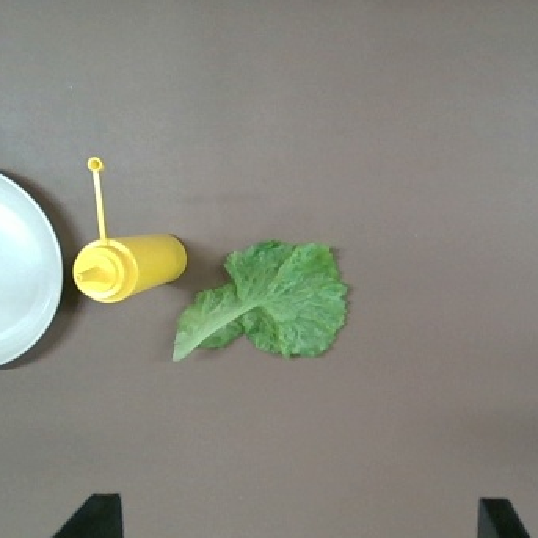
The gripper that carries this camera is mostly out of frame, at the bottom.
Distance and direction, both horizontal and vertical, from the gripper's aim to the yellow squeeze bottle located at (130, 265)? In inches, please. Answer in JSON. Positive means right and down.
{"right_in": -5.7, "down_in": -1.8}
What's the hand-relative offset to the ruffled green lettuce leaf located at (272, 300)? In inches, please. Answer in JSON. Positive means right and down and forward.
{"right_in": -2.1, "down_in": -0.2, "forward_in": 16.1}
i need the depth for the yellow squeeze bottle located at (130, 265)
In inches, please. Answer in JSON.
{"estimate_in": 17.6}
